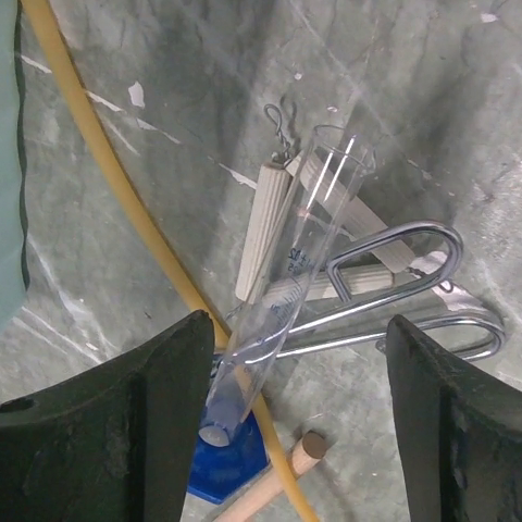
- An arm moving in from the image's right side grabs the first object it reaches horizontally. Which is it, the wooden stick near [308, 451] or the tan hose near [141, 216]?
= the wooden stick
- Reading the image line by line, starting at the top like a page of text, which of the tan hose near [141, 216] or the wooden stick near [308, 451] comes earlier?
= the tan hose
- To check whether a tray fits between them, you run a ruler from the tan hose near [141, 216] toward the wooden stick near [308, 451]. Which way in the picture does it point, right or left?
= right
